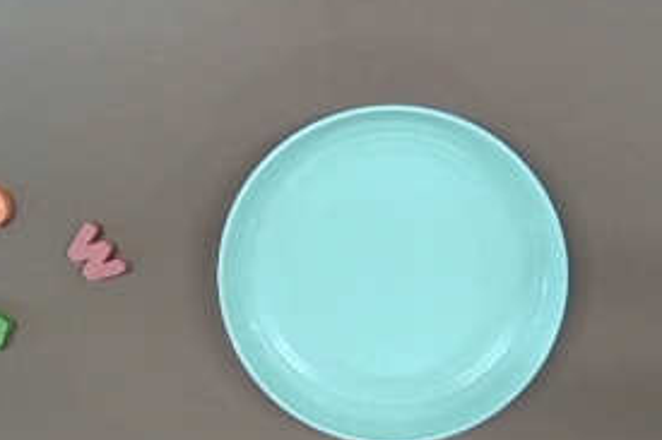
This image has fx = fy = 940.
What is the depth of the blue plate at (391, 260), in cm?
53.3
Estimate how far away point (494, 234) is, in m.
0.539
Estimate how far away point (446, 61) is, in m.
0.531
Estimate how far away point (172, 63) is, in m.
0.537
